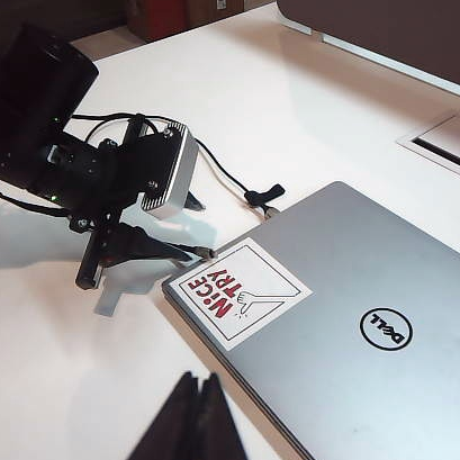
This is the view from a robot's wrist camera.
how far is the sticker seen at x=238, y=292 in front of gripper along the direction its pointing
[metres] It's 0.270m.
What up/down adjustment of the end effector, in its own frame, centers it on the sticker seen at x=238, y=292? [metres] Move the gripper 0.220m down.
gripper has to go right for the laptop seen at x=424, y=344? yes
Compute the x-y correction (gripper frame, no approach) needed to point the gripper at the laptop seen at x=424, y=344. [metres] Move the gripper 0.138m right and 0.222m down.
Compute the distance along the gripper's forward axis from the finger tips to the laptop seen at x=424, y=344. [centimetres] The laptop seen at x=424, y=344: 21.7cm.
